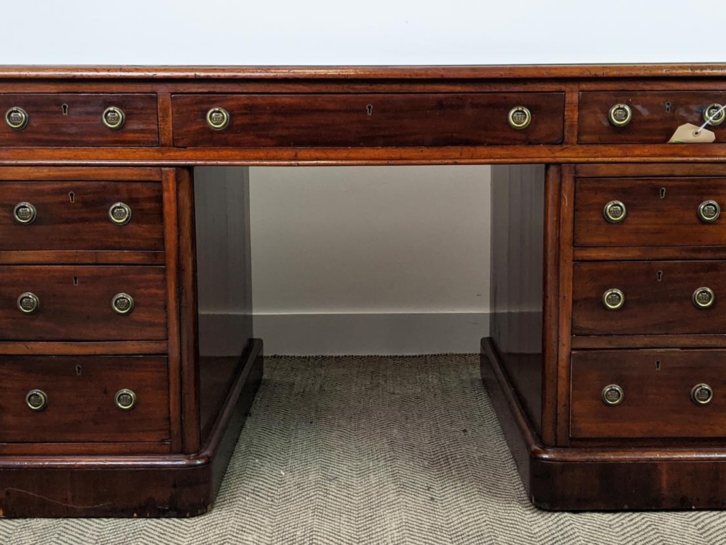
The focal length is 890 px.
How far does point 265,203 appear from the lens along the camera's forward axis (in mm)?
2770

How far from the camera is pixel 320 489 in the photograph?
1885 millimetres

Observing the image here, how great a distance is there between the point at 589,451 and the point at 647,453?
111mm

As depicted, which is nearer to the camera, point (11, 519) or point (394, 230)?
point (11, 519)

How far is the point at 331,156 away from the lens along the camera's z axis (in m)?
1.68

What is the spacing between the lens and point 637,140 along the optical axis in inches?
65.8

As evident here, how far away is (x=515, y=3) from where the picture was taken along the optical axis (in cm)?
261

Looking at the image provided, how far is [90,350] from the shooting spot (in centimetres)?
173

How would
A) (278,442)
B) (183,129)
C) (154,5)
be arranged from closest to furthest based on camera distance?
(183,129) < (278,442) < (154,5)

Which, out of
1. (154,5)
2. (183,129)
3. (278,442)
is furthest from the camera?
(154,5)

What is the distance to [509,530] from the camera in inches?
67.0

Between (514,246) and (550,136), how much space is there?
0.43 meters

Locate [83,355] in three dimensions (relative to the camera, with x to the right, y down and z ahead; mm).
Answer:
(-539, 160, 1736)

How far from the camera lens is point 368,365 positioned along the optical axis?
274 centimetres

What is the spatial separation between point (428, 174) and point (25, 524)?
154cm

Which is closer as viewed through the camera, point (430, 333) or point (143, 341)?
point (143, 341)

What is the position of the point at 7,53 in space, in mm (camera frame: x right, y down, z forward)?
(-1043, -641, 2641)

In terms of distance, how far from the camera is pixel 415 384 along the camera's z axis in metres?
2.56

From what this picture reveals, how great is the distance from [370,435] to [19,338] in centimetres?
86

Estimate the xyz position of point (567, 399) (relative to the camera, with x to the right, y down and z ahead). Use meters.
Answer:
(0.40, 0.25, 1.75)

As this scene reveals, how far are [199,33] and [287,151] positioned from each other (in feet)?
3.66

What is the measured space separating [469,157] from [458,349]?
1.24 m

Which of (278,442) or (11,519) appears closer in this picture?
(11,519)
